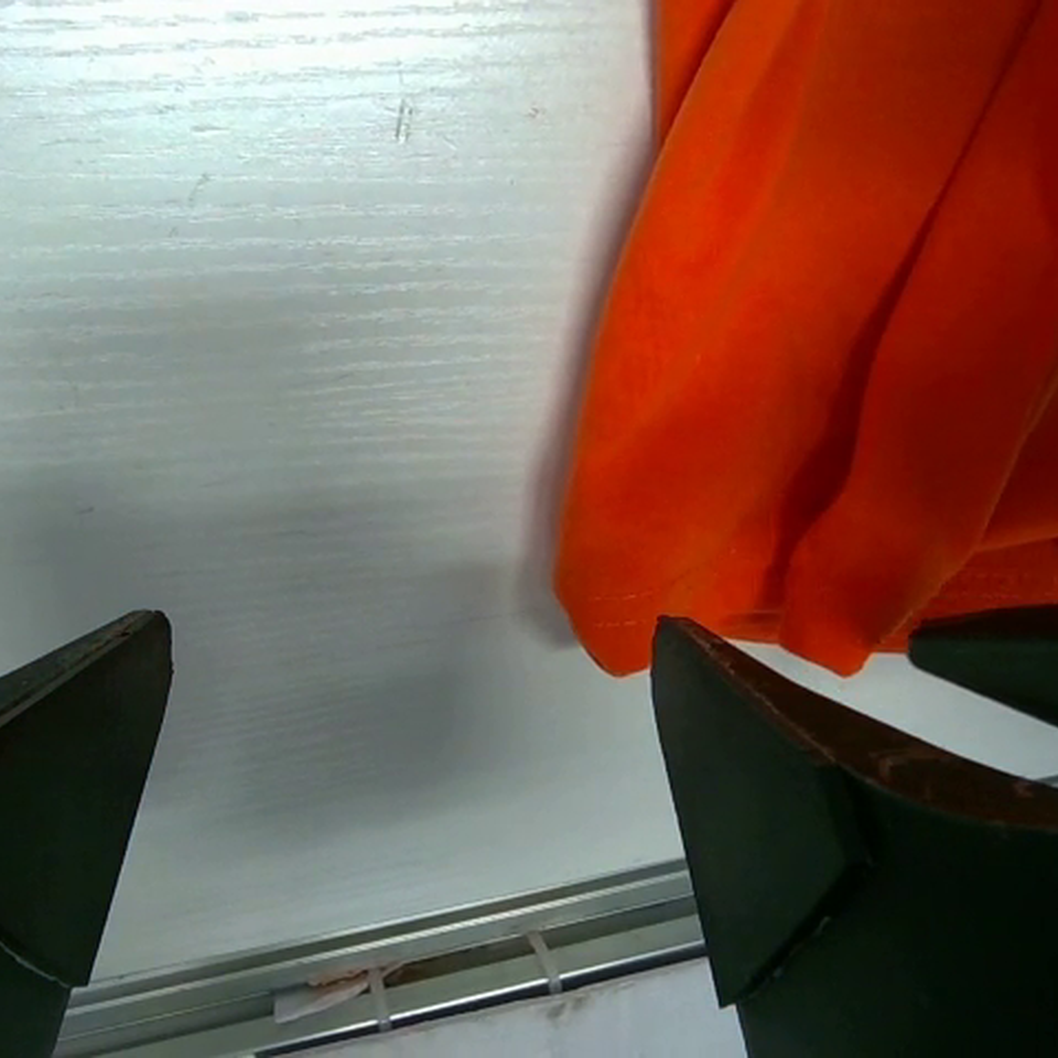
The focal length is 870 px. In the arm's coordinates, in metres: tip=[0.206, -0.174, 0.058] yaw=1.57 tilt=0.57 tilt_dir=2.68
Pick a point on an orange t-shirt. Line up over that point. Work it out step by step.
Orange t-shirt: at (851, 331)
Spot straight below the gripper: (356, 535)
Gap right in the picture ≈ 0.112 m
Gap up in the picture ≈ 0.041 m
Picture right, in the arm's axes = (cos(yaw), sin(yaw)) = (cos(1.57), sin(1.57)) = (0.001, 1.000)
Picture up, in the arm's axes = (-sin(yaw), cos(yaw)) = (-1.000, 0.001)
Move = gap right × picture right + gap up × picture up = 0.112 × (0.001, 1.000) + 0.041 × (-1.000, 0.001) = (-0.041, 0.112) m
Goal = tip + move = (0.206, -0.174) + (-0.041, 0.112) = (0.165, -0.062) m
Distance to move = √((-0.041)² + 0.112²) = 0.119 m
Lined up to begin with (within 0.02 m)? 0.119 ≥ 0.02, so no
